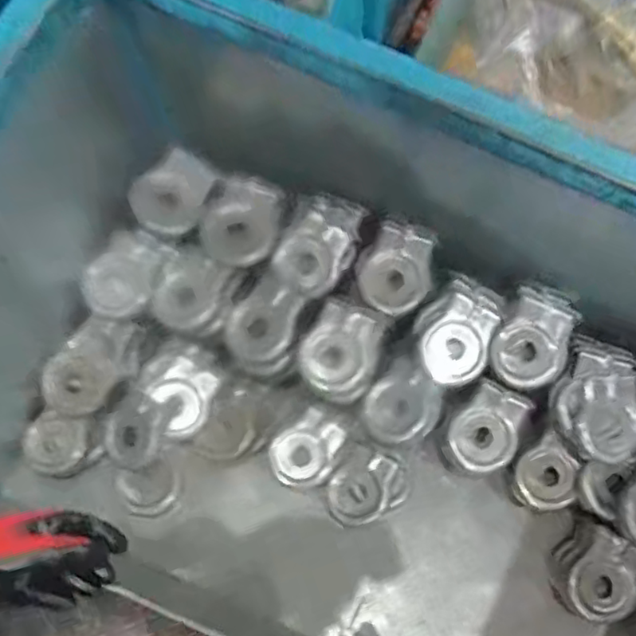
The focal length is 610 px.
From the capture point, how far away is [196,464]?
2.921 feet

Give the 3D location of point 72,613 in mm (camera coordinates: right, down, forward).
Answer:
(-445, 540, 1052)

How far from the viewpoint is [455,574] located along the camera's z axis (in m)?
0.812

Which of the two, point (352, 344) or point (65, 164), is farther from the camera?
point (65, 164)

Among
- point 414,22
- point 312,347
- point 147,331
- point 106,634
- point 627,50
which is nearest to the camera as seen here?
point 312,347

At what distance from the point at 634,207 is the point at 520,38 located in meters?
1.080

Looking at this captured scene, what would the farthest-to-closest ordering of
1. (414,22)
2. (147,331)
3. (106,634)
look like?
(414,22), (106,634), (147,331)

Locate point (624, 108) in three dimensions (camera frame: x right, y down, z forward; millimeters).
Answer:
(713, -459, 1497)

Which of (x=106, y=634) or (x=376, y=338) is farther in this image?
(x=106, y=634)

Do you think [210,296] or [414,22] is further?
[414,22]

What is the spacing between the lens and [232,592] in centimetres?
83.5

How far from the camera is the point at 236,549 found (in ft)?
2.821

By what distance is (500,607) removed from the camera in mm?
812

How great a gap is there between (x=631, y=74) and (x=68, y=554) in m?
1.566

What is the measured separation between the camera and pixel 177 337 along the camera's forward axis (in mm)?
908

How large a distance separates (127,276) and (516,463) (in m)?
0.610

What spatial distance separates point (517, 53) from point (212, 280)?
108.2 centimetres

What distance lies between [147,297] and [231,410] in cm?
19.8

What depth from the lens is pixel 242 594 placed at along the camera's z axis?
834 mm

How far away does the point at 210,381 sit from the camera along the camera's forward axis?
0.898 m

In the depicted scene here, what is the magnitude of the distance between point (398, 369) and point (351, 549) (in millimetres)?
275

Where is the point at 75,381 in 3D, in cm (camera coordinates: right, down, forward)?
(-34.2, 10.2, 89.7)

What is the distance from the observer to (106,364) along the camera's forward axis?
35.45 inches
